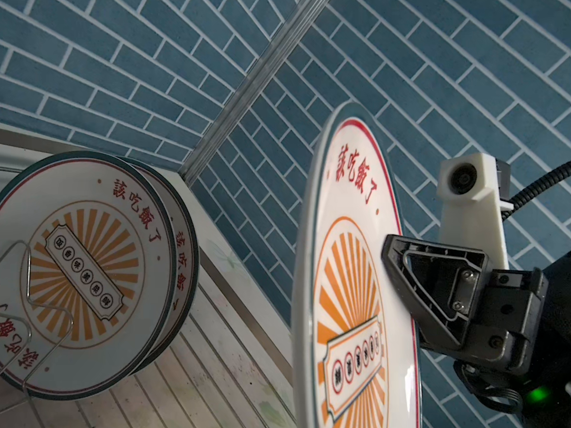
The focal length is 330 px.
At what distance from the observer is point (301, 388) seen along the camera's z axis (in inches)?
3.01

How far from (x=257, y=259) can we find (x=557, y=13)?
2.171 feet

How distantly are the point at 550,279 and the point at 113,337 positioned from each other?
345 mm

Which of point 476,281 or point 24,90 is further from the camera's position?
point 24,90

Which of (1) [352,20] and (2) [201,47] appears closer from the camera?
(2) [201,47]

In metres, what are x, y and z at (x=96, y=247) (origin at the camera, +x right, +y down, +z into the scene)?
(-0.154, 0.026, 0.255)

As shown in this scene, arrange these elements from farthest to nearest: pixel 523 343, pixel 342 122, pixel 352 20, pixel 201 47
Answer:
pixel 352 20 → pixel 201 47 → pixel 523 343 → pixel 342 122

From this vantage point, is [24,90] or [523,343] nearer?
[523,343]

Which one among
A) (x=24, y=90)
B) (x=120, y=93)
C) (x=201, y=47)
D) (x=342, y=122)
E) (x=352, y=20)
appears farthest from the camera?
(x=352, y=20)

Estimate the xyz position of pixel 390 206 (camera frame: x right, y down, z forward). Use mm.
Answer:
(61, -2, 201)

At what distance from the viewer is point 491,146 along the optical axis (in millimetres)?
620

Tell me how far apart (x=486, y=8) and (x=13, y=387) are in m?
0.83

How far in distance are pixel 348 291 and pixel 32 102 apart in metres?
0.58

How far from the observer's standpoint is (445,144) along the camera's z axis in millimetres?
648

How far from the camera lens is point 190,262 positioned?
0.858 feet

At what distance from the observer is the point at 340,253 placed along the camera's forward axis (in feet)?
0.46

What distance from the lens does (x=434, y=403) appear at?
61.0 cm

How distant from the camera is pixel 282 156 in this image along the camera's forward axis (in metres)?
0.77

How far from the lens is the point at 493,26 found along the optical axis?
0.64 meters

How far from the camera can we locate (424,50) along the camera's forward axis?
2.216 feet

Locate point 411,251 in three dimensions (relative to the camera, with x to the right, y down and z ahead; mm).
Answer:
(77, 24, 207)

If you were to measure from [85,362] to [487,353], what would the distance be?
0.28 metres

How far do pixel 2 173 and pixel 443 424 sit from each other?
2.662 feet
